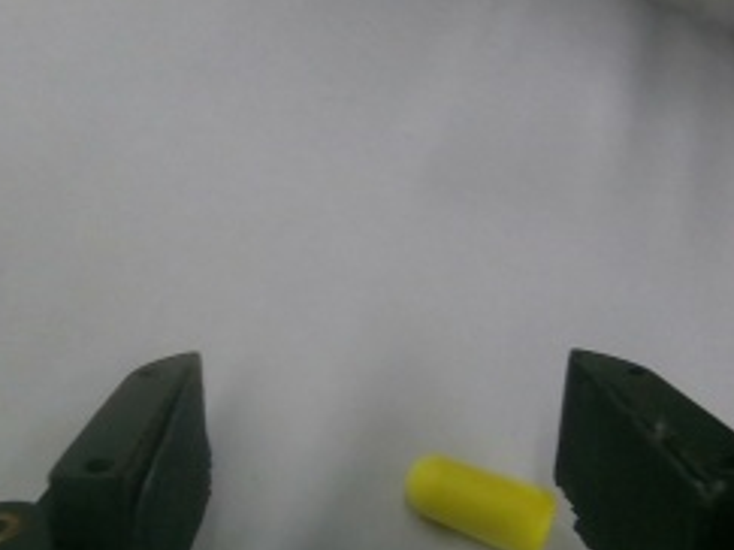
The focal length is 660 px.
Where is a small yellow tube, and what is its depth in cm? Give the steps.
Pixel: (481, 506)
Endpoints: (407, 481), (547, 528)
Size in pixels = √((547 − 407)² + (528 − 481)²) = 148 px
Real size ≈ 2.5 cm
Distance = focal length × real size ÷ size in pixels = 660 × 2.5 ÷ 148 = 11.1 cm
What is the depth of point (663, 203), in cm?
18.0
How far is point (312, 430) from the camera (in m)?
0.12
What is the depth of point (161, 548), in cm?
7.4
